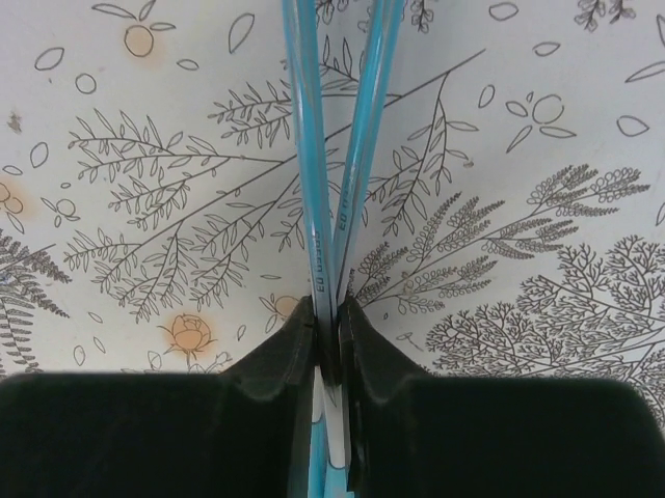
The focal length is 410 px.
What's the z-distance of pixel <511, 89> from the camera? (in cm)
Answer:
11 cm
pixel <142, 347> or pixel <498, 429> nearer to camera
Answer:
pixel <498, 429>
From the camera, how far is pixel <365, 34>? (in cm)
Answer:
11 cm
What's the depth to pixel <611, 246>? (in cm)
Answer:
13 cm
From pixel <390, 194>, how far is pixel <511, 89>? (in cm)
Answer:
4 cm
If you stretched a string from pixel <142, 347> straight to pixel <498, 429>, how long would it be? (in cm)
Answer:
17 cm
